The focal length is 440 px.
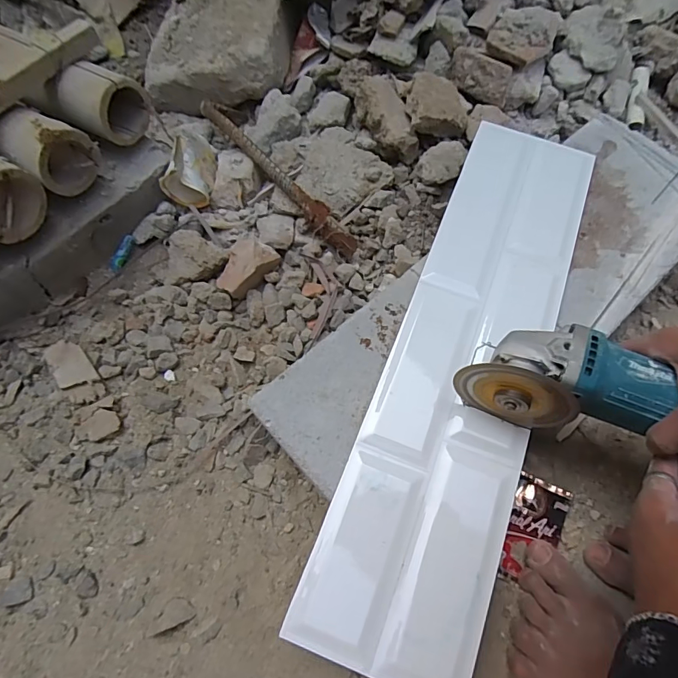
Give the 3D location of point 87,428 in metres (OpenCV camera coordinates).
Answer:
(-0.268, 0.097, 0.475)

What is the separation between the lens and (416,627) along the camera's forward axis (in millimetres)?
330

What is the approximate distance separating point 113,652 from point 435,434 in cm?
34.0

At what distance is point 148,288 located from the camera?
0.596 m

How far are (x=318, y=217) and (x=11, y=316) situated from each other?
1.269 feet

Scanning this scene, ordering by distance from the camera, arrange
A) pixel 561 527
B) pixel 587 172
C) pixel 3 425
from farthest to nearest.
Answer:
pixel 587 172 > pixel 3 425 > pixel 561 527

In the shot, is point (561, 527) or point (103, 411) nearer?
point (561, 527)

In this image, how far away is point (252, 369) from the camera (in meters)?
0.524

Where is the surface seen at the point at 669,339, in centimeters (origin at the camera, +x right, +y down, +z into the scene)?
(26.7, 0.1, 34.0)

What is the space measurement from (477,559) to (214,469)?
0.902 feet

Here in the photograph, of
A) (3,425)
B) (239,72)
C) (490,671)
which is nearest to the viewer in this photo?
(490,671)

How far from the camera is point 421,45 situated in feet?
2.004

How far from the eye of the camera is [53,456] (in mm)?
468

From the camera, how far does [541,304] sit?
1.476 ft

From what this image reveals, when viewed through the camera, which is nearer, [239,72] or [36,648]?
[36,648]

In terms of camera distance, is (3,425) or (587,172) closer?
(3,425)

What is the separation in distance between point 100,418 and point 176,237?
24.2 centimetres

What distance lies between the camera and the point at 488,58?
1.917 feet

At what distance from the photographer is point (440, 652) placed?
322 mm

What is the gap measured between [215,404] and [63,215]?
297 mm

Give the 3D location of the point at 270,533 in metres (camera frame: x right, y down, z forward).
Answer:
(-0.067, 0.194, 0.428)

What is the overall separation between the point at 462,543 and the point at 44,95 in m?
0.655

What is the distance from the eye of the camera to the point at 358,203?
0.582 meters
